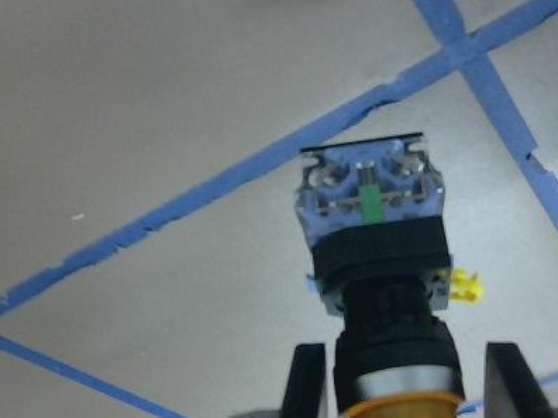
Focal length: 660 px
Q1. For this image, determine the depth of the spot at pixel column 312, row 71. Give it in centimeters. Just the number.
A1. 20.4

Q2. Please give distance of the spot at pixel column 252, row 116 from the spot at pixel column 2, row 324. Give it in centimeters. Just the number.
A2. 15.8

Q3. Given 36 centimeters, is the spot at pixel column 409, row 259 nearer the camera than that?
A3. Yes.

